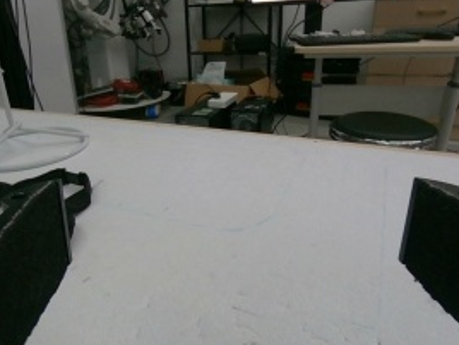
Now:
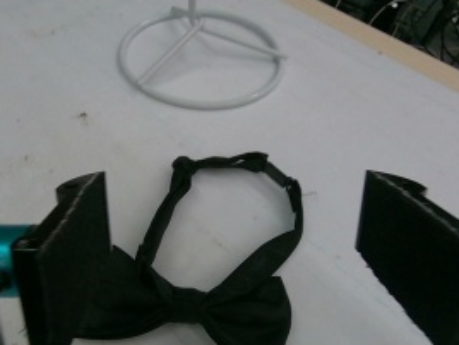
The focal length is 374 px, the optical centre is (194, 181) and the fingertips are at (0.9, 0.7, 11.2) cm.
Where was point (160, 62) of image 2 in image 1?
out of view
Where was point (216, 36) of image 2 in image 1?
[35, 137]
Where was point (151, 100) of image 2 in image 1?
out of view
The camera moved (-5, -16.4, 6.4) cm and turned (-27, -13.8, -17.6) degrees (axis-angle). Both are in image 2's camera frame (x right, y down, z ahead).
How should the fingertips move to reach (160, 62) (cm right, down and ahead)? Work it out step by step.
In image 1: out of view, so can't triangulate
Depth by eye ≈ 29.2 cm
Right of the camera = (x − centre x) × depth / focal length = (160 − 194) × 29.2 / 374 = -2.7 cm
Down from the camera = (y − centre y) × depth / focal length = (62 − 181) × 29.2 / 374 = -9.3 cm
Offset = (right, down, depth) − fingertips = (-2.7, -9.3, 29.2) − (0.9, 0.7, 11.2) = (-3.6, -10.0, 18.0) cm
Between the fingers? no
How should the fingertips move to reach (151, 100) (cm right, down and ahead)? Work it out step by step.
In image 1: out of view, so can't triangulate
Depth by eye ≈ 27.7 cm
Right of the camera = (x − centre x) × depth / focal length = (151 − 194) × 27.7 / 374 = -3.2 cm
Down from the camera = (y − centre y) × depth / focal length = (100 − 181) × 27.7 / 374 = -6.0 cm
Offset = (right, down, depth) − fingertips = (-3.2, -6.0, 27.7) − (0.9, 0.7, 11.2) = (-4.1, -6.7, 16.5) cm
Between the fingers? no
